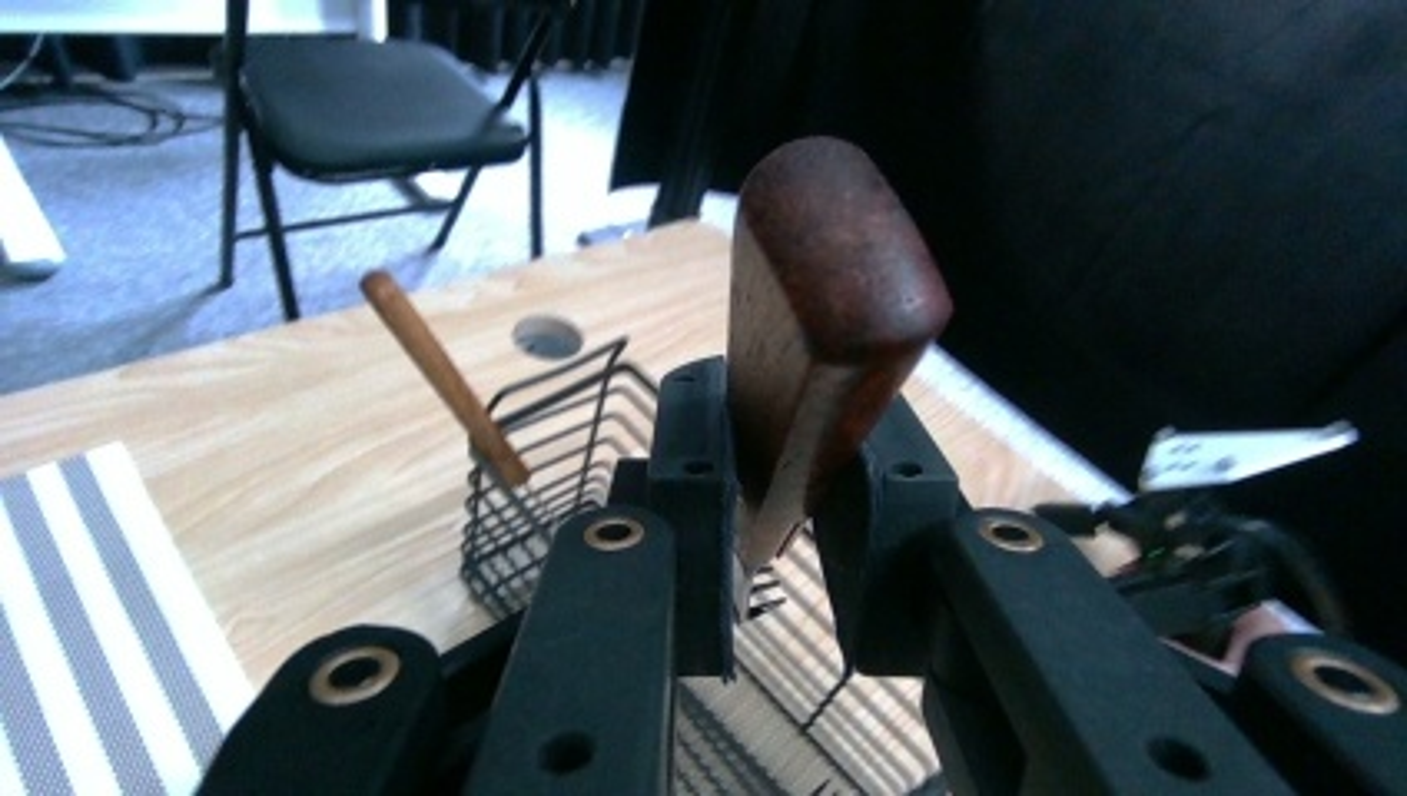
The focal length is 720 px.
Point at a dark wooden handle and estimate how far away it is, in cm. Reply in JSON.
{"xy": [389, 300], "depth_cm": 22.5}
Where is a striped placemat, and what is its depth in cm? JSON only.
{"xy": [124, 688], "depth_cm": 28.8}
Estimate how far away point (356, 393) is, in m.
0.432
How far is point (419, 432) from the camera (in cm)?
42.2
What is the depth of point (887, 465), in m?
0.079
